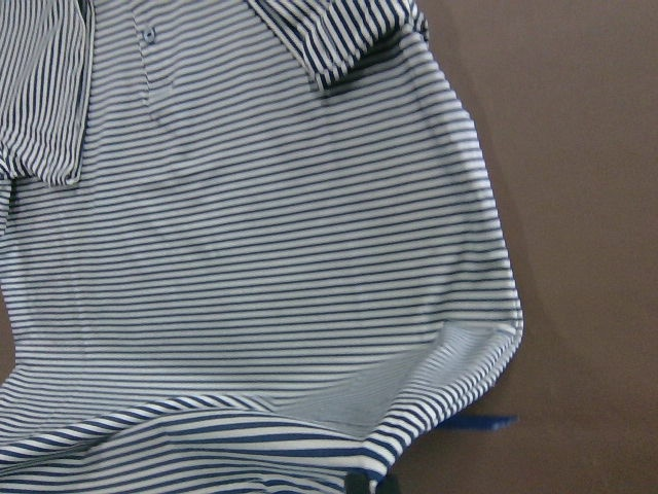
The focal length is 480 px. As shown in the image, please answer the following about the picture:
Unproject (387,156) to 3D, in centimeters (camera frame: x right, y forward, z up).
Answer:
(3.8, 32.1, 6.0)

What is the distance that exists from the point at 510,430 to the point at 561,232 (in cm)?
13.3

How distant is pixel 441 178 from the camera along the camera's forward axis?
311 millimetres

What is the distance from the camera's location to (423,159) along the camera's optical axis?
314mm

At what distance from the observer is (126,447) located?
0.266m

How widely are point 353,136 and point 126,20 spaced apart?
213 mm

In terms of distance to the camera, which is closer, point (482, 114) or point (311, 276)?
point (482, 114)

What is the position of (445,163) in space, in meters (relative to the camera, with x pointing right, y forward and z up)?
(0.075, 0.309, 0.054)

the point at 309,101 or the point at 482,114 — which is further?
the point at 309,101

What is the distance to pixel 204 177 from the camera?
36.9cm

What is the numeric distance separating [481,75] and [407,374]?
19.0 cm

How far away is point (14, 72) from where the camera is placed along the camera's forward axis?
42.2 centimetres

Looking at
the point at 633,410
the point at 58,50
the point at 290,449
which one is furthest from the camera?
the point at 58,50

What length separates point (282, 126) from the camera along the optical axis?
0.341m

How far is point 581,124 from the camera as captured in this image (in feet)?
0.928

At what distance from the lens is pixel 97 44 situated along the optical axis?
392 mm

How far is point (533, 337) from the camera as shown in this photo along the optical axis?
0.301 m

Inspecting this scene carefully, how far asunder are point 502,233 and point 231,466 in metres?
0.208

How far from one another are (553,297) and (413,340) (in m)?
0.092

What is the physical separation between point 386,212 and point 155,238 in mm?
194

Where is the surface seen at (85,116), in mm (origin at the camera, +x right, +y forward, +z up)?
(-207, 402, 109)

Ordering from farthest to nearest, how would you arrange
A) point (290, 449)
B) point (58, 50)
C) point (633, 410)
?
point (58, 50) > point (633, 410) > point (290, 449)
